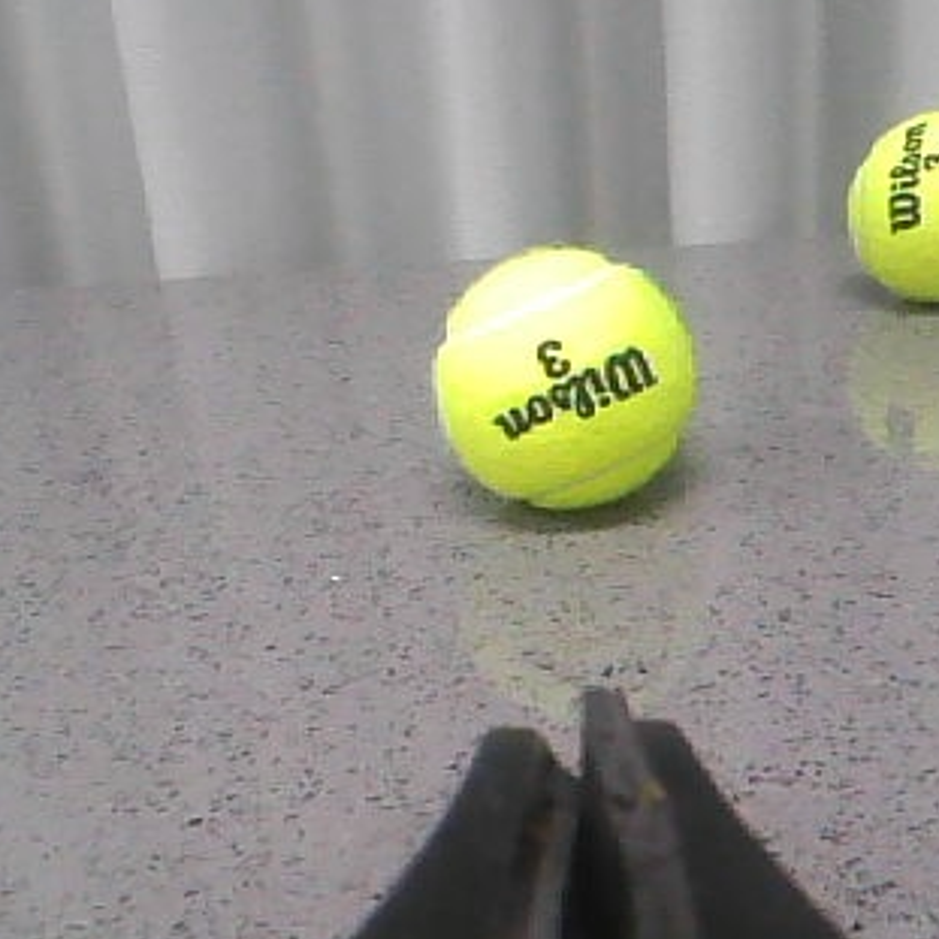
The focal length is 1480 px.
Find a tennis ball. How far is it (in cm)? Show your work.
Pixel: (566, 378)
Endpoints: (444, 338), (688, 420)
Apparent size = sqrt((688 - 444)**2 + (420 - 338)**2) = 257 px
Real size ~ 6.4 cm
Distance from the camera = focal length * real size / apparent size = 1480 * 6.4 / 257 = 36.9 cm
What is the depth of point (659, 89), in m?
0.637
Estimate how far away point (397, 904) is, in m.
0.090
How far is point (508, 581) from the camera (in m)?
0.351
